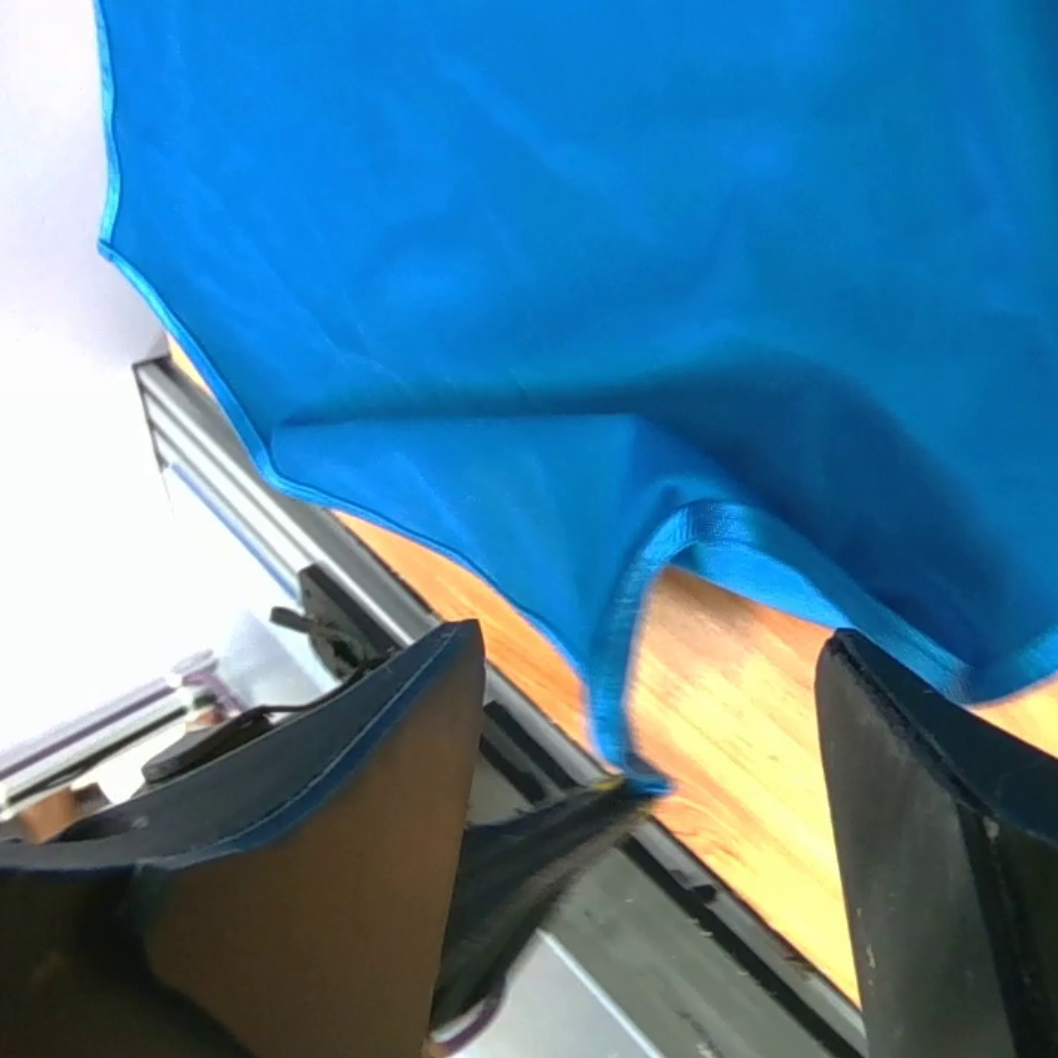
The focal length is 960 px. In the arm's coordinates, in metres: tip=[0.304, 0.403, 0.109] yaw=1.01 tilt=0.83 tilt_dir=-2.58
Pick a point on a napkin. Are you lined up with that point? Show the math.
Napkin: pixel (825, 267)
Spot straight below the gripper: (953, 444)
Error right in the picture ~ -0.036 m
Error up in the picture ~ 0.032 m
Picture right, in the arm's axes = (cos(yaw), sin(yaw)) = (cos(1.01), sin(1.01)) = (0.532, 0.847)
Picture up, in the arm's axes = (-sin(yaw), cos(yaw)) = (-0.847, 0.532)
Move = error right * picture right + error up * picture up = -0.036 * (0.532, 0.847) + 0.032 * (-0.847, 0.532) = (-0.046, -0.013) m
Goal = tip + move = (0.304, 0.403) + (-0.046, -0.013) = (0.258, 0.390) m
Distance to move = sqrt((-0.046)**2 + (-0.013)**2) = 0.048 m
Lined up (within 0.02 m)? 0.048 >= 0.02, so no
